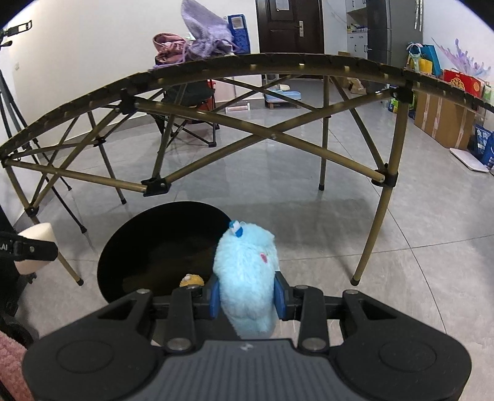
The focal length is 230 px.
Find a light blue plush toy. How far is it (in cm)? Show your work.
Position in the image: (247, 271)
Edges: (218, 279), (274, 280)
Apparent size = sqrt((274 - 218)**2 + (280 - 279)**2) = 56 px
Physical size ~ 3.1 cm
Distance = focal length * physical size / apparent size = 230 * 3.1 / 56 = 12.7 cm
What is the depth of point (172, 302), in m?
0.082
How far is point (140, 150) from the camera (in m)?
1.335
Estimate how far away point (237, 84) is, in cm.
57.7
